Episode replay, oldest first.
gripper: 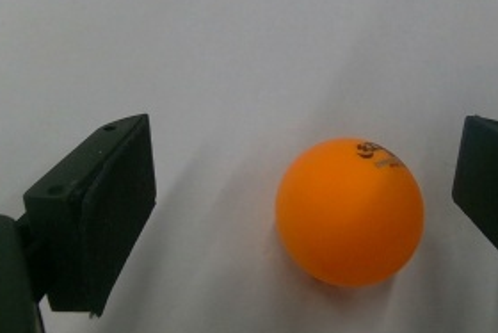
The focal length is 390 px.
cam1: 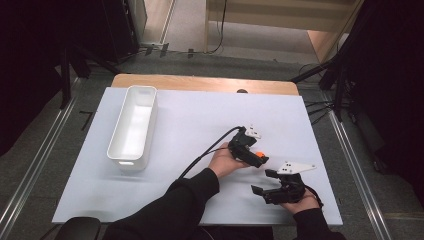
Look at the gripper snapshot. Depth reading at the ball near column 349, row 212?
0.091 m

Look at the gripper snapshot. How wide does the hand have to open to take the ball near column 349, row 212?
0.038 m

